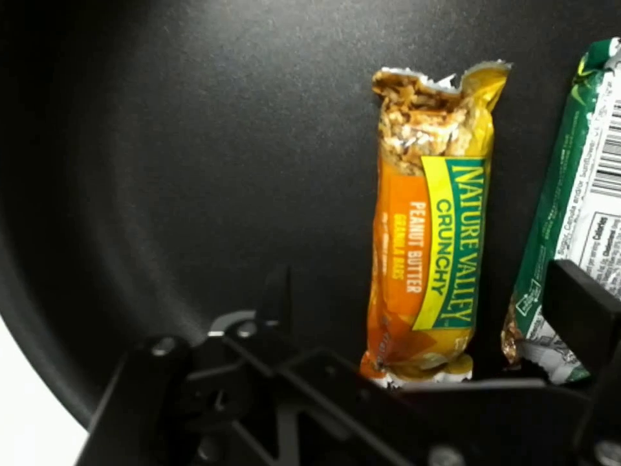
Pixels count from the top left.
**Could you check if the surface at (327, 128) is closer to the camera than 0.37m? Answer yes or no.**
Yes

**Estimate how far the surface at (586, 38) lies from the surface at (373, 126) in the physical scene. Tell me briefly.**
0.084m

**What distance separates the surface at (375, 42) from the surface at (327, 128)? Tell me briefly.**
approx 0.038m

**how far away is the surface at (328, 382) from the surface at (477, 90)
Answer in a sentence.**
I get 0.122m.

